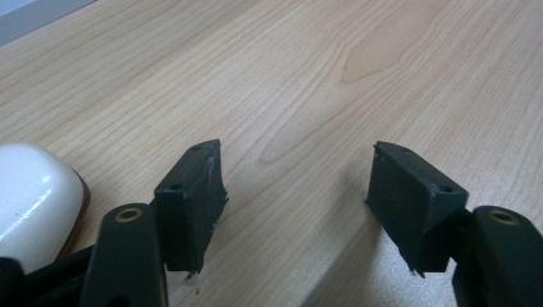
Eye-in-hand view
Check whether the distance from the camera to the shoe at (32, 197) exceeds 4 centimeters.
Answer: Yep
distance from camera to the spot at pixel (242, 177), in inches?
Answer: It's about 4.3 inches away.
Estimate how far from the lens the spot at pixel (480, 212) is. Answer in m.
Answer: Roughly 0.062 meters from the viewpoint.
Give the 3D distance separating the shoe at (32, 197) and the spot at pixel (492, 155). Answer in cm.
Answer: It's about 16.6 centimeters.
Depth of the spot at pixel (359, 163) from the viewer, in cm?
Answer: It's roughly 11.3 centimeters from the lens.
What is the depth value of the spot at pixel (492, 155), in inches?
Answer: I'd estimate 4.5 inches.
